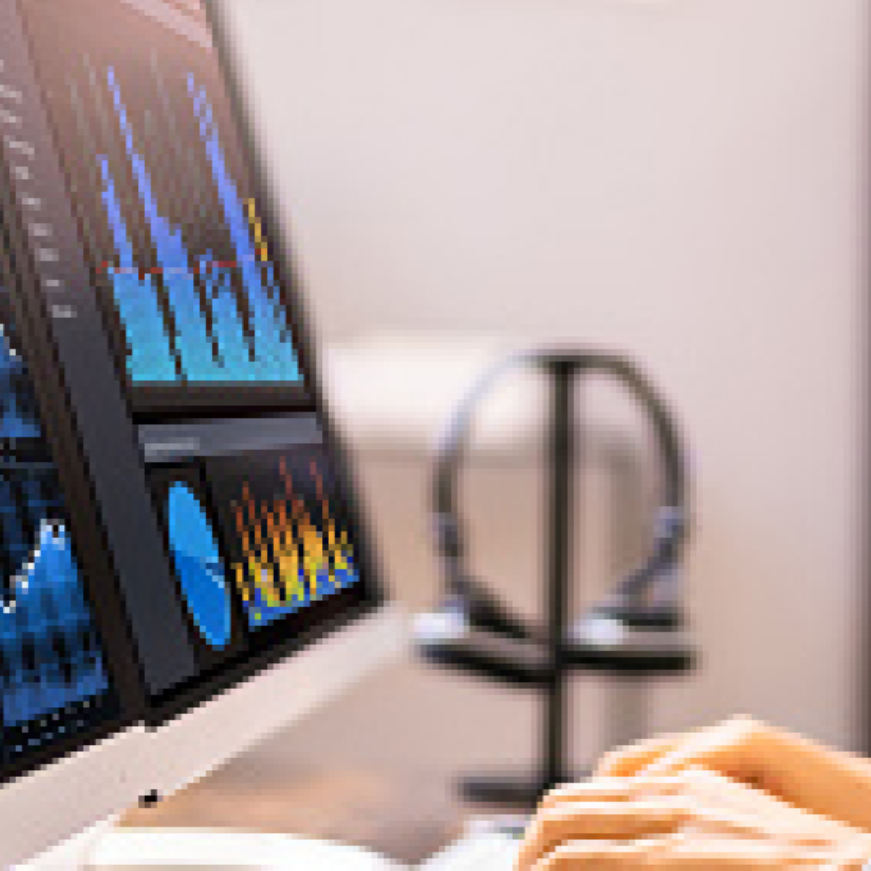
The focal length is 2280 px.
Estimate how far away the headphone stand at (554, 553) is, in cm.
167.9
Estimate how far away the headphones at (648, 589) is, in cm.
164.8
